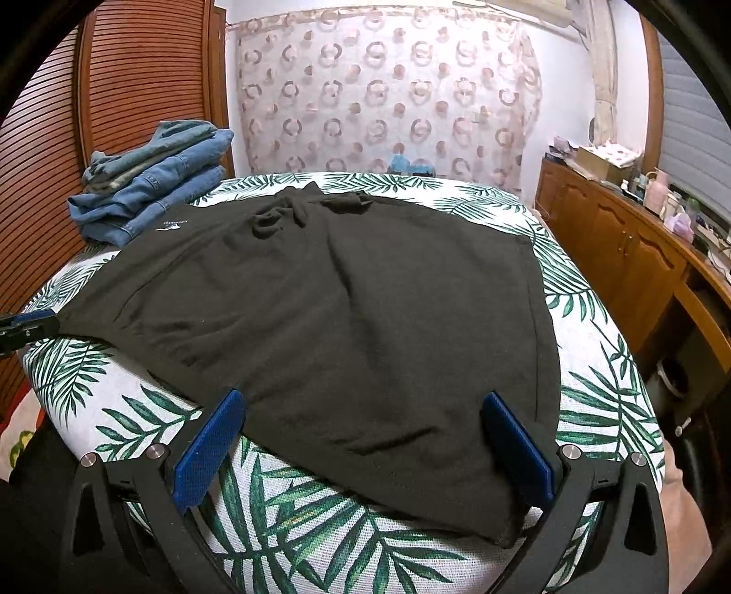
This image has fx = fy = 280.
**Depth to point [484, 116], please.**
approximately 142.3 cm

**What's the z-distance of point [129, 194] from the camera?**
approximately 26.8 cm

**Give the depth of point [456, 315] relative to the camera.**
approximately 16.6 cm

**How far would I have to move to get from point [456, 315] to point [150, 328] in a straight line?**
approximately 19.3 cm

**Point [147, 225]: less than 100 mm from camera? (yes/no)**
no

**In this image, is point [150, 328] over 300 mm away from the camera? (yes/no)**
no

